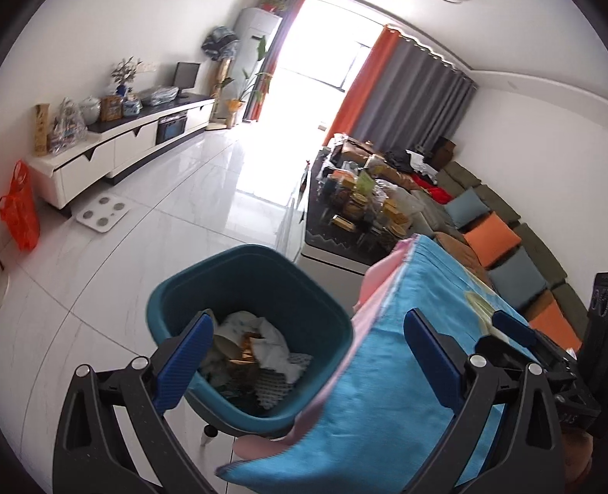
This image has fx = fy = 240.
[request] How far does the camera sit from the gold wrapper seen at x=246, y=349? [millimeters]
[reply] 296mm
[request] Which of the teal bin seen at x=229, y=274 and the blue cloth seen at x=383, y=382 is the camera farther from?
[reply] the teal bin
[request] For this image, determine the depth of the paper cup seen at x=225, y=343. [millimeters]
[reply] 298mm
